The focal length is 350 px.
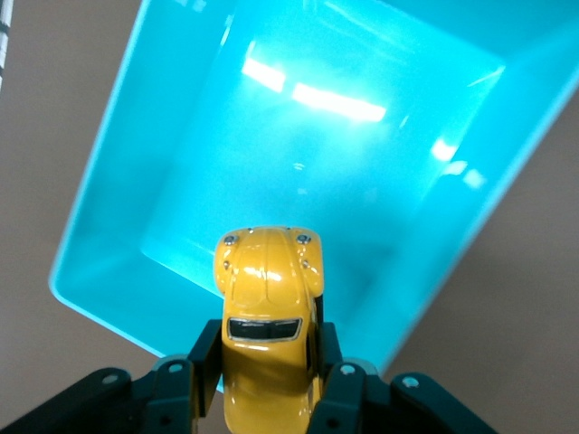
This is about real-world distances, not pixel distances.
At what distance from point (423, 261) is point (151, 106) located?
235mm

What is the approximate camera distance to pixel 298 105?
30.8 centimetres

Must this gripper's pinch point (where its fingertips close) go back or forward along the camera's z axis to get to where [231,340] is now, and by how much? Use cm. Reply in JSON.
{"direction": "back", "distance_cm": 2.4}

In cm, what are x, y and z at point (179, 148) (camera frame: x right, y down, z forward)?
(-10.7, -6.8, 33.1)

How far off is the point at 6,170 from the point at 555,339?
56.1 centimetres

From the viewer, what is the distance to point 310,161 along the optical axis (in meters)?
0.315

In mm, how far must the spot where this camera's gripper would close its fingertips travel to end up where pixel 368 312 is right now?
160

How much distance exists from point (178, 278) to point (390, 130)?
24.4cm

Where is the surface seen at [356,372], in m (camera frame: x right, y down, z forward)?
(0.021, 0.050, 0.115)

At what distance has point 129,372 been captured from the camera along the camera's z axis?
38.9 centimetres

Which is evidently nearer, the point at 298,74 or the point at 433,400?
the point at 433,400

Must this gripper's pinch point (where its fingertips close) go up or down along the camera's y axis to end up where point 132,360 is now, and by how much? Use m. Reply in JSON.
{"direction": "down", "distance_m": 0.092}

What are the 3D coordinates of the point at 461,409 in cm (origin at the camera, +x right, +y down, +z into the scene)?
(4.7, 5.2, 9.7)

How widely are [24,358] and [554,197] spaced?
22.59 inches

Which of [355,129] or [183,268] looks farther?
[183,268]

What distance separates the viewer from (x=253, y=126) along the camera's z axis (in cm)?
31.7

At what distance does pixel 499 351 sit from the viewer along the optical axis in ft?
1.062

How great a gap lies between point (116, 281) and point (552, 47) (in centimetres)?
36.4

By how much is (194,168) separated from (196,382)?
0.244m

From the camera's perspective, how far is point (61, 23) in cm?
32.3

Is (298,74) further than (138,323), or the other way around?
(298,74)

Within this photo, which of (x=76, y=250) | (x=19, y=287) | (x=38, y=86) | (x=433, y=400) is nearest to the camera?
(x=433, y=400)

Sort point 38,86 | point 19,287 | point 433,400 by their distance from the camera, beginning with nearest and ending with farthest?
point 433,400 → point 38,86 → point 19,287

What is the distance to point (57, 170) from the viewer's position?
354 mm

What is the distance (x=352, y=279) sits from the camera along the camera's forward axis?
32.9 centimetres

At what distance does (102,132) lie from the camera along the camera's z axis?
23.7 cm

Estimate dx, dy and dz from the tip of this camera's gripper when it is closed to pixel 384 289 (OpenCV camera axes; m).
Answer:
(0.088, -0.004, 0.132)
